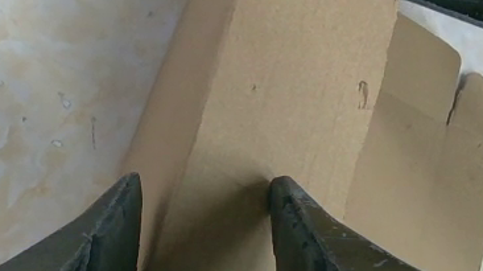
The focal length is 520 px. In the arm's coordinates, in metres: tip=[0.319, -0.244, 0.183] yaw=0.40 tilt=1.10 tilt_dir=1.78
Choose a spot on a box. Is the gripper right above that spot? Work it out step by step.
Box: pixel (268, 90)
Going straight down, the gripper lands at: (211, 190)
Offset right in the picture ≈ 0.015 m
Offset up in the picture ≈ 0.030 m
Picture right, in the arm's axes = (cos(yaw), sin(yaw)) = (cos(0.40), sin(0.40)) = (0.921, 0.389)
Picture up, in the arm's axes = (-sin(yaw), cos(yaw)) = (-0.389, 0.921)
Move = offset right * picture right + offset up * picture up = 0.015 * (0.921, 0.389) + 0.030 * (-0.389, 0.921) = (0.002, 0.033) m
Target = tip + move = (0.319, -0.244) + (0.002, 0.033) = (0.321, -0.211) m
Length of the move = sqrt(0.002^2 + 0.033^2) = 0.033 m
Lined up (within 0.02 m)? 0.033 >= 0.02, so no
